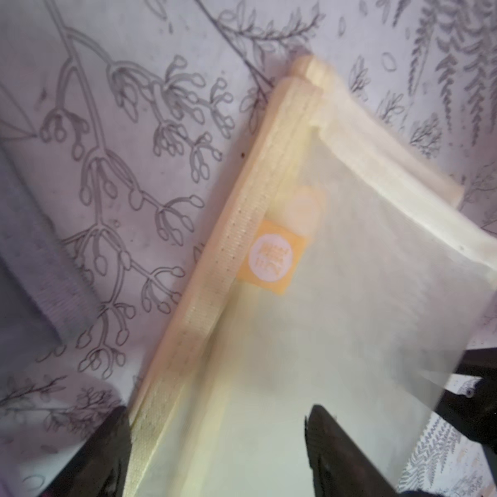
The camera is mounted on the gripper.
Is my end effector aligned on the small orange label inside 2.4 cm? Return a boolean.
False
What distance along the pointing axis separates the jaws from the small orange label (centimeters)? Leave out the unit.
3.4
